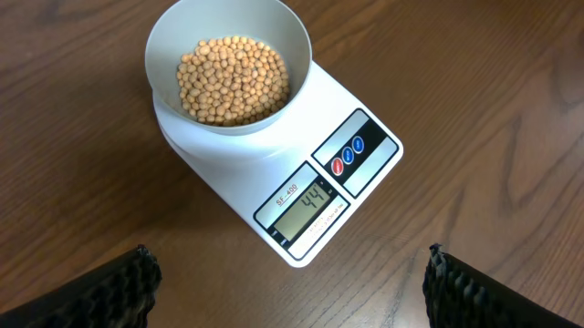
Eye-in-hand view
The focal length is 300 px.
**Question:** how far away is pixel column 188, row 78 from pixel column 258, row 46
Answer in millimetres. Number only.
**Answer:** 68

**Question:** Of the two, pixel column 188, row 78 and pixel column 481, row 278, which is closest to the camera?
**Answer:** pixel column 481, row 278

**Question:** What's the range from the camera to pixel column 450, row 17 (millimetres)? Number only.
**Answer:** 346

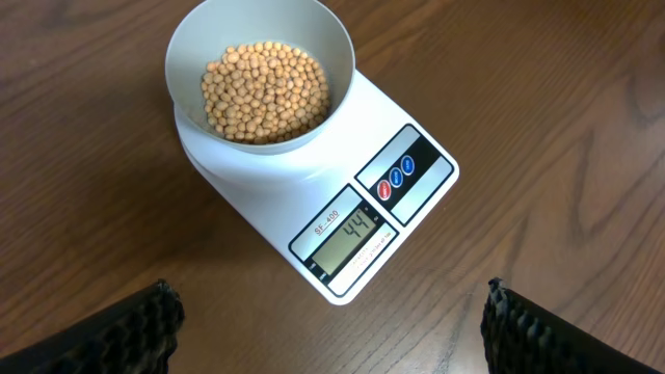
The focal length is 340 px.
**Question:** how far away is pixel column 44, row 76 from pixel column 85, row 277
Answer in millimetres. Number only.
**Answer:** 182

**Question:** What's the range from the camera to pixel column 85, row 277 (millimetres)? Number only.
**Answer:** 248

